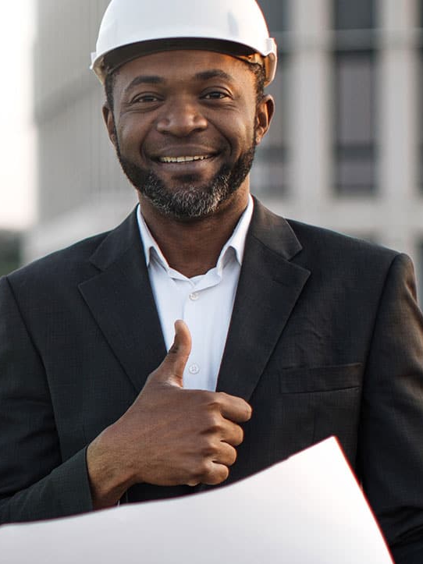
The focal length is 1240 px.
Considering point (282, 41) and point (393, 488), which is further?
point (282, 41)

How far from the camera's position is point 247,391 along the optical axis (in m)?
2.34

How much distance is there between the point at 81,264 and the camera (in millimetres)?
2630

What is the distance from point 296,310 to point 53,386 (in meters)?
0.50

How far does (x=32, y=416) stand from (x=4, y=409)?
2.2 inches

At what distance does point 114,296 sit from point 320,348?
440mm

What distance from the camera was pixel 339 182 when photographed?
23.6m

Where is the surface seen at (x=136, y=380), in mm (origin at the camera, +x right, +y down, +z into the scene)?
(-146, 190, 2405)

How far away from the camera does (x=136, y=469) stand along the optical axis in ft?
6.83

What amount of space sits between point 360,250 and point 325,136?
21237 millimetres

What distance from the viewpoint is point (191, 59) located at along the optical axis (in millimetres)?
2369

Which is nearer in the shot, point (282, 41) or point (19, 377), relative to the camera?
point (19, 377)

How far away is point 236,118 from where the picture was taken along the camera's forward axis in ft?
7.89

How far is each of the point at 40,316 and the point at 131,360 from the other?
228mm

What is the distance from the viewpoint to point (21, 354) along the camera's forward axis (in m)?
2.49

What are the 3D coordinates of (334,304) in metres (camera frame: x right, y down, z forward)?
(0.24, 0.04, 2.45)

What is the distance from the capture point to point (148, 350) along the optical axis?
7.98ft

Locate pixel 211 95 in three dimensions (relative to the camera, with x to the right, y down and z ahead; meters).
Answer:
(0.00, -0.36, 2.39)

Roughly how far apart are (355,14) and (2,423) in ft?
72.4

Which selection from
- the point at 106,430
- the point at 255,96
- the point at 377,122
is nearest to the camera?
the point at 106,430

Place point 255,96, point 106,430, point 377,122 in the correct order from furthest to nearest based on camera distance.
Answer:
point 377,122, point 255,96, point 106,430

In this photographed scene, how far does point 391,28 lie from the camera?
23.3 meters

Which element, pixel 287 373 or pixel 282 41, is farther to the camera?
pixel 282 41
